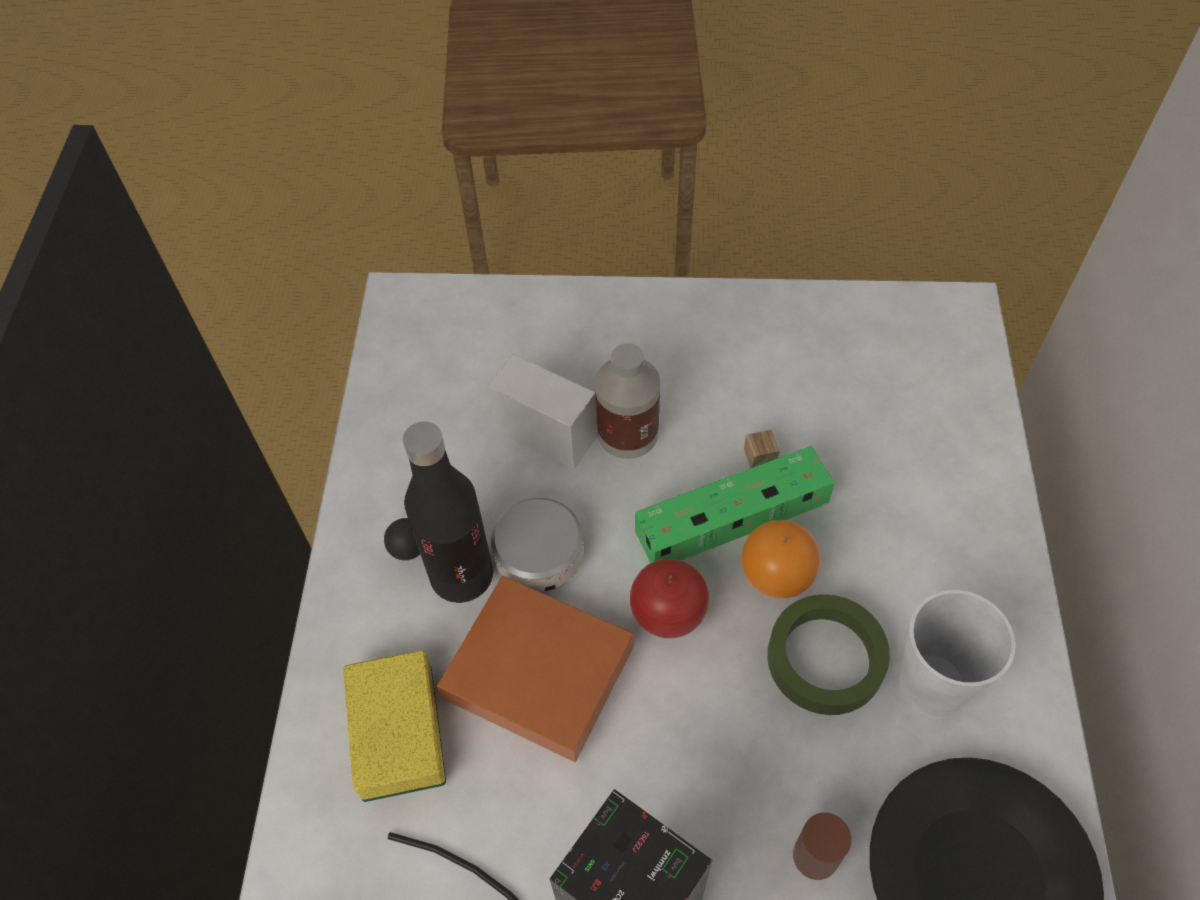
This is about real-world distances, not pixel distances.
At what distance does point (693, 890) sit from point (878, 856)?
0.25 metres

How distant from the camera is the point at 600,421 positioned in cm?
108.2

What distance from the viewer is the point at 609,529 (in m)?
1.07

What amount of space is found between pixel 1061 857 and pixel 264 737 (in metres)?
1.15

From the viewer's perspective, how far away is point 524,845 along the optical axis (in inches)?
35.83

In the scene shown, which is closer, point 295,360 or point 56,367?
point 56,367

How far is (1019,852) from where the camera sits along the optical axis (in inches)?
35.18

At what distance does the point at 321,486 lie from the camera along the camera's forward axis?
201.6 centimetres

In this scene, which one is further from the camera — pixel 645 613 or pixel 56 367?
pixel 56 367

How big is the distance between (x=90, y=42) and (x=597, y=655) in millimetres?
2448

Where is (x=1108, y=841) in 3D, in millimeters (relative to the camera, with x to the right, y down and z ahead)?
(503, 387, 1104)

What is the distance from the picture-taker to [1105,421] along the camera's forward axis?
3.725ft

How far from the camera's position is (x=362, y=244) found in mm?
2335

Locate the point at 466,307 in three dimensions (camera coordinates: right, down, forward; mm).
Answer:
(-146, -156, 1221)

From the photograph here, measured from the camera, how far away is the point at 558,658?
964 mm

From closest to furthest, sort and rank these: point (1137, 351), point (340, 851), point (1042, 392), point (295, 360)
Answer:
1. point (340, 851)
2. point (1137, 351)
3. point (1042, 392)
4. point (295, 360)

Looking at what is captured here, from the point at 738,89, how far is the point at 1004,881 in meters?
2.05
